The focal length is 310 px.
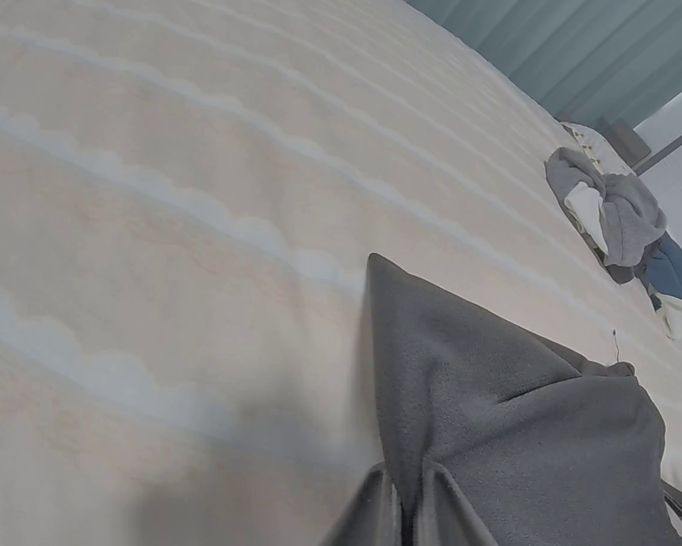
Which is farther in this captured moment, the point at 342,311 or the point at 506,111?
the point at 506,111

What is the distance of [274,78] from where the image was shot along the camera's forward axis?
21.5 cm

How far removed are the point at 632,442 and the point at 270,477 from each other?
0.26 metres

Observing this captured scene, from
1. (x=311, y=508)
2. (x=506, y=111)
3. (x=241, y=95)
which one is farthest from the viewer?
(x=506, y=111)

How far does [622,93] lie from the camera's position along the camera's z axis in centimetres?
104.4

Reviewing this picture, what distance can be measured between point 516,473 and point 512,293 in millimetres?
129

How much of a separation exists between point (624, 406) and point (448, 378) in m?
0.18

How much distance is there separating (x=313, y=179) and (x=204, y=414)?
0.426 feet

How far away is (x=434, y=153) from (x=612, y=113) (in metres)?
1.77

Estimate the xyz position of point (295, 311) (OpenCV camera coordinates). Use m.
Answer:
(-0.019, 0.016, 0.126)

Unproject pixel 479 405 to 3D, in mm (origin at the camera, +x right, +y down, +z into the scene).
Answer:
(61, 60, 121)

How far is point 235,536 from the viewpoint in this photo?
0.07 metres

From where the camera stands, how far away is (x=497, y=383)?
132mm

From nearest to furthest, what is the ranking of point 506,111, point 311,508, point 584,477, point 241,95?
point 311,508, point 584,477, point 241,95, point 506,111

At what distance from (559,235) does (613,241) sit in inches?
4.45

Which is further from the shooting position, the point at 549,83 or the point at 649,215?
the point at 549,83

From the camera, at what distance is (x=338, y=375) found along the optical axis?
118 millimetres

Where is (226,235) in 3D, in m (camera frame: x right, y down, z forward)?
(-0.049, -0.016, 0.132)

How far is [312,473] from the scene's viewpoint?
3.68 inches

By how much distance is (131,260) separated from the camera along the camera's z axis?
0.359ft

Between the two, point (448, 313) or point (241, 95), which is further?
point (241, 95)

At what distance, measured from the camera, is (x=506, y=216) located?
0.26m

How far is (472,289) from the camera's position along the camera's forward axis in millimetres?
182
